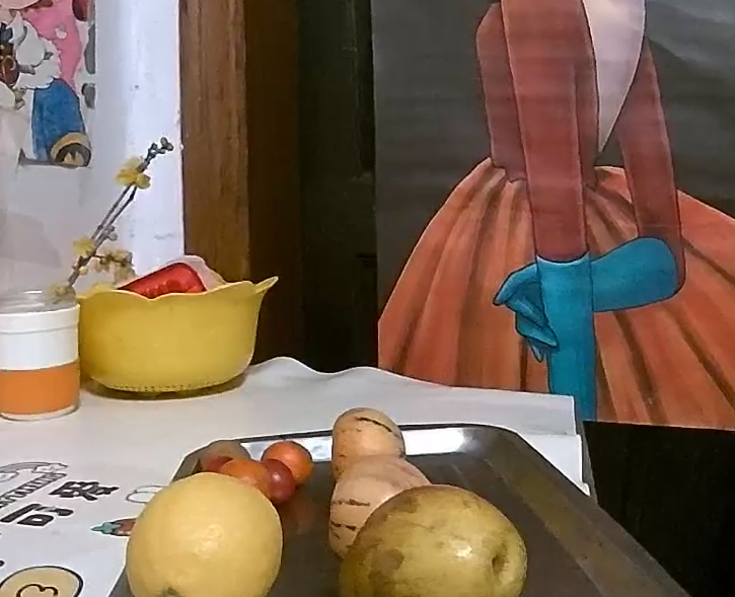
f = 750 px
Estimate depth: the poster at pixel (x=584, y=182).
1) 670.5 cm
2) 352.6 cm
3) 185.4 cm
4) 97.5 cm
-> 4
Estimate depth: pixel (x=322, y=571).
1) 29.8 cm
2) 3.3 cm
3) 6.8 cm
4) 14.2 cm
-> 1
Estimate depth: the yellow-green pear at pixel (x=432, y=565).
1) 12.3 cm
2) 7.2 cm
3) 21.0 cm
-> 3
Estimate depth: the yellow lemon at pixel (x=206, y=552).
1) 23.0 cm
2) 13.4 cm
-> 1
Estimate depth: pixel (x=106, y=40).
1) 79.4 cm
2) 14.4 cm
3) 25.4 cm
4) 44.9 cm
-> 1
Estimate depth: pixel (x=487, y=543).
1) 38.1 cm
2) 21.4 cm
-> 2
